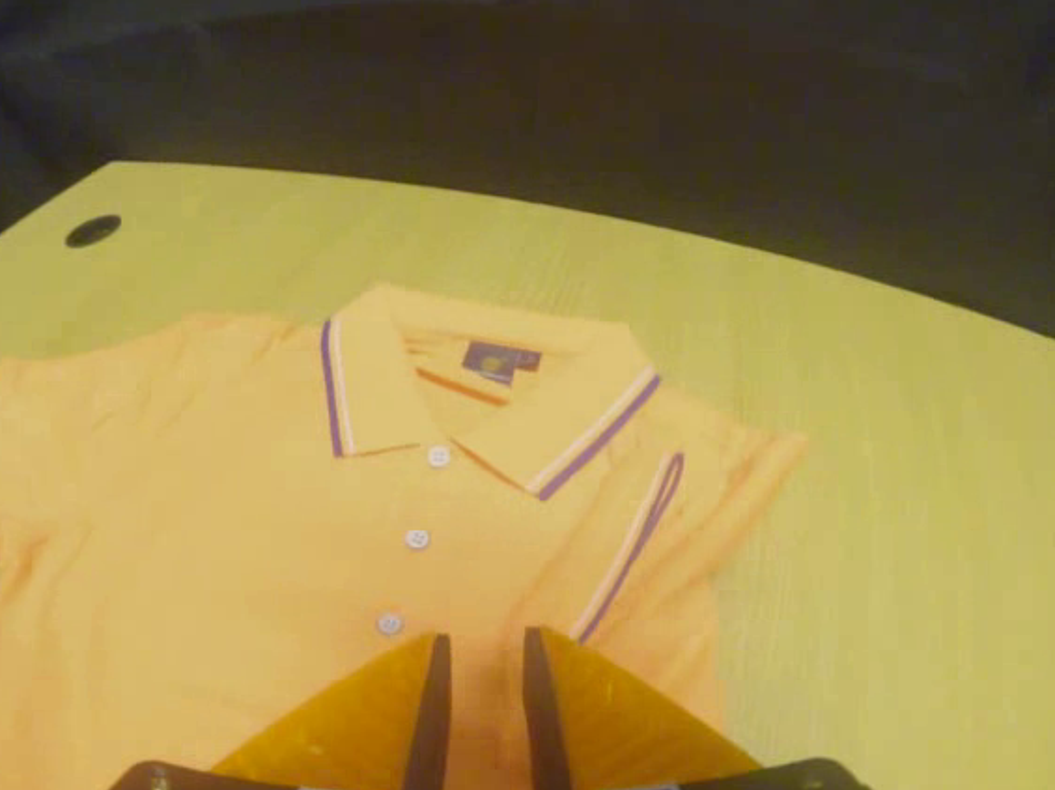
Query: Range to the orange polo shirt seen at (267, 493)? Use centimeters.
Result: 24.4 centimeters
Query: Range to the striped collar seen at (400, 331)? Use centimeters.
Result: 32.7 centimeters
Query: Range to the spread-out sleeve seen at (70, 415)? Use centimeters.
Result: 25.9 centimeters
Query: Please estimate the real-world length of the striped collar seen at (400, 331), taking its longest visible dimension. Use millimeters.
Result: 159 millimeters
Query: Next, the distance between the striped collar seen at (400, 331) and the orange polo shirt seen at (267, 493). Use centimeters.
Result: 12.9 centimeters
